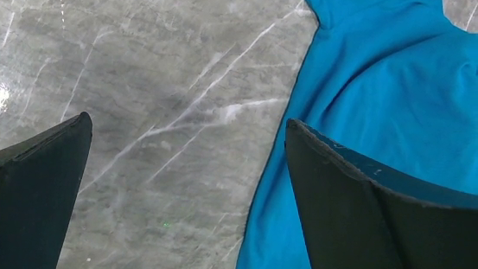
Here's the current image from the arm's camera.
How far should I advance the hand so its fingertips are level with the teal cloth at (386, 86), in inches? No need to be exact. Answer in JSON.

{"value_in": 4}

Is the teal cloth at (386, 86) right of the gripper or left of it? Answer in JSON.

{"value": "right"}

